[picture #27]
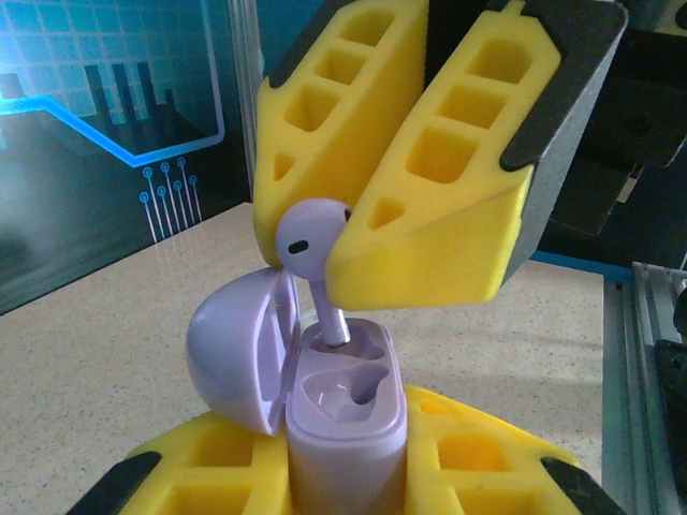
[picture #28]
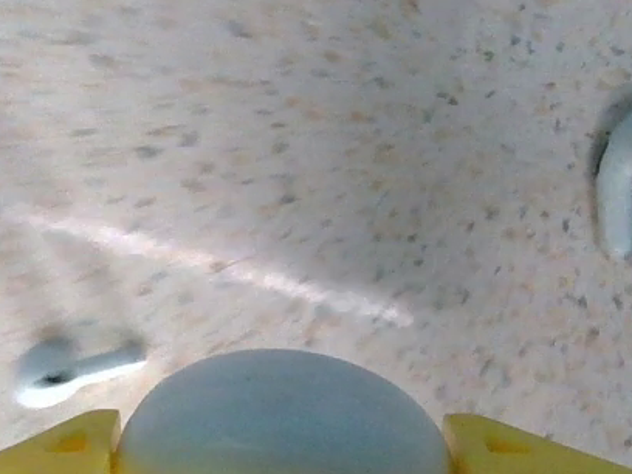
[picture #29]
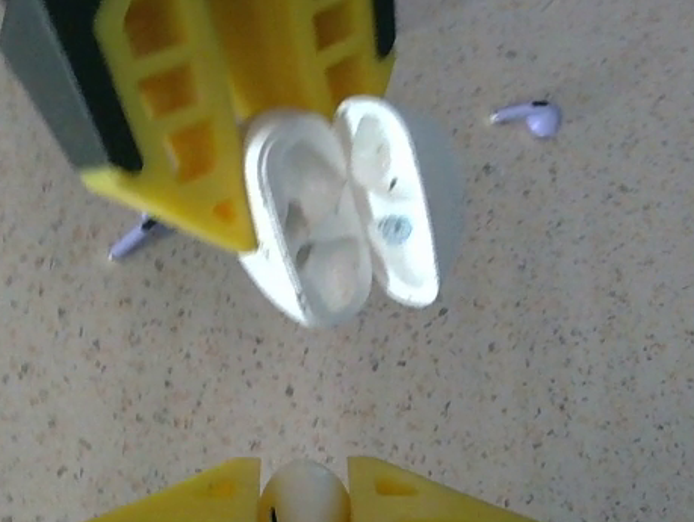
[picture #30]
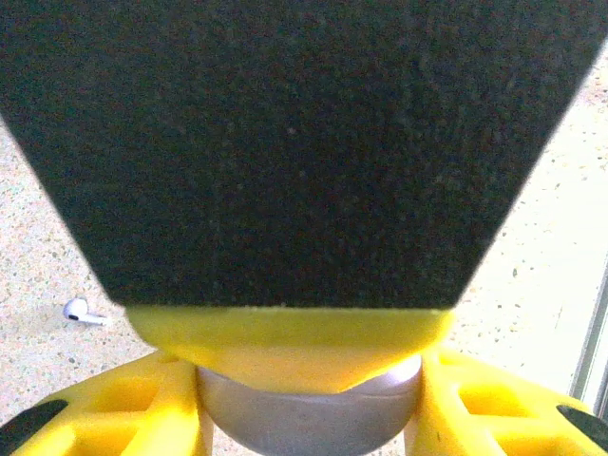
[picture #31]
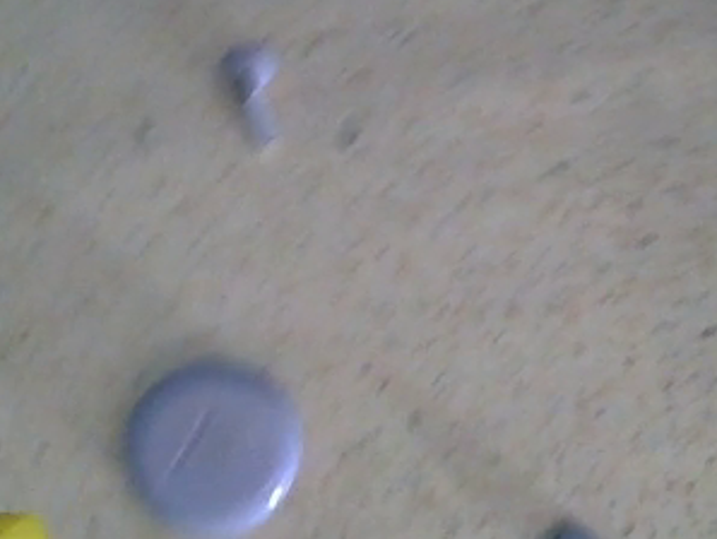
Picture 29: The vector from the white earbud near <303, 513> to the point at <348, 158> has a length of 3 inches.
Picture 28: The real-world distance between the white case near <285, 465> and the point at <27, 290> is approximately 4 inches.
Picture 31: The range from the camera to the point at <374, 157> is 12 inches.
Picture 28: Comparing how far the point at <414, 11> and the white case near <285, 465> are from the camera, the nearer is the white case near <285, 465>.
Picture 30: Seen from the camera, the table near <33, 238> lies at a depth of 12 inches.
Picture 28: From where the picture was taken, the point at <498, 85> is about 5 inches away.
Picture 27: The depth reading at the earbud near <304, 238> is 3 inches.
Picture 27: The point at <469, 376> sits 17 inches from the camera.
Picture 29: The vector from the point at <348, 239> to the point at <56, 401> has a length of 6 inches.
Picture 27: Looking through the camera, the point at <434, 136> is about 3 inches away.
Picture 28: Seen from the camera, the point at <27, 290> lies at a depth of 6 inches.
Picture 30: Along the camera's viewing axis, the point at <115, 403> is 3 inches out.
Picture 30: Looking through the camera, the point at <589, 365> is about 8 inches away.
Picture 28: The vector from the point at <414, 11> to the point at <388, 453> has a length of 3 inches.
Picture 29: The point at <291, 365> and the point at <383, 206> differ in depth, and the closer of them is the point at <383, 206>.
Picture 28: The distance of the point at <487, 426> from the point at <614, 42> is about 3 inches.
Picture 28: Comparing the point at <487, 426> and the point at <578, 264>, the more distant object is the point at <578, 264>.
